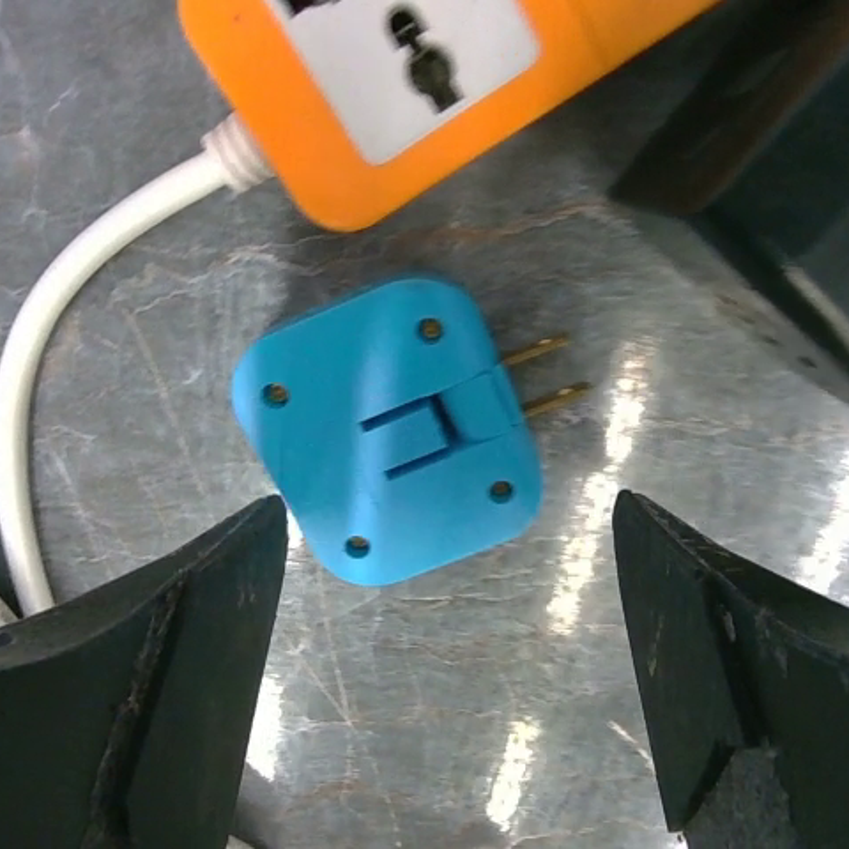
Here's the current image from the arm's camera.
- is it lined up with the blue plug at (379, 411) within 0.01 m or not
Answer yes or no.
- no
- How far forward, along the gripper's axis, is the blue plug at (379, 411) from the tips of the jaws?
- 16 mm
